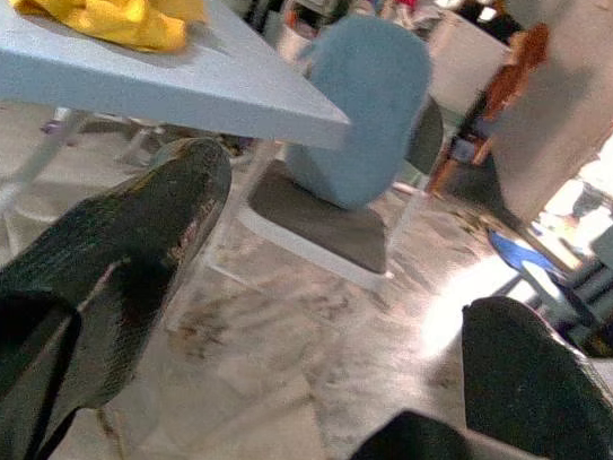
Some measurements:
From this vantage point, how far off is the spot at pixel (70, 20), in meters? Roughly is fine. Around 0.42 m.
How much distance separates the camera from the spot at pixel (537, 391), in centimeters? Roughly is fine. About 8 cm.
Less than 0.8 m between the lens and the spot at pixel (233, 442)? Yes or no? No
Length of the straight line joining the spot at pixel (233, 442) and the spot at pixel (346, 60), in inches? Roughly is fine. About 34 in.
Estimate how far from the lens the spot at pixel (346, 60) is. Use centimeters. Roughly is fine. About 97 cm from the camera.
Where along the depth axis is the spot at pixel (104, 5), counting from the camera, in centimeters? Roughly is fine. It's roughly 42 cm from the lens.
